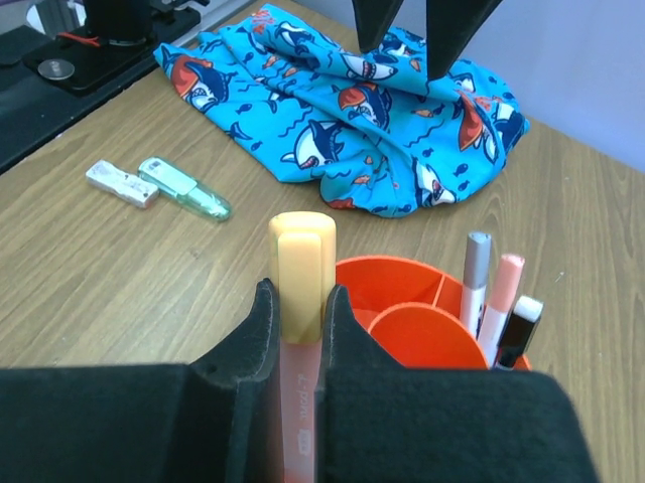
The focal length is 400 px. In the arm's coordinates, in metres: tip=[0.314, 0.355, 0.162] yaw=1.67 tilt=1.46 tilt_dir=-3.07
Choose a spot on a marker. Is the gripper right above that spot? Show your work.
Marker: at (478, 246)
Going straight down, the gripper lands at: (309, 295)
Gap right in the picture ≈ 0.092 m
Gap up in the picture ≈ 0.045 m
Picture right, in the arm's axes = (cos(yaw), sin(yaw)) = (cos(1.67), sin(1.67)) = (-0.099, 0.995)
Picture up, in the arm's axes = (-sin(yaw), cos(yaw)) = (-0.995, -0.099)
Move = gap right × picture right + gap up × picture up = 0.092 × (-0.099, 0.995) + 0.045 × (-0.995, -0.099) = (-0.054, 0.087) m
Target = tip + move = (0.314, 0.355) + (-0.054, 0.087) = (0.260, 0.442) m
Distance to move = √((-0.054)² + 0.087²) = 0.102 m
Lined up (within 0.02 m)? 0.102 ≥ 0.02, so no
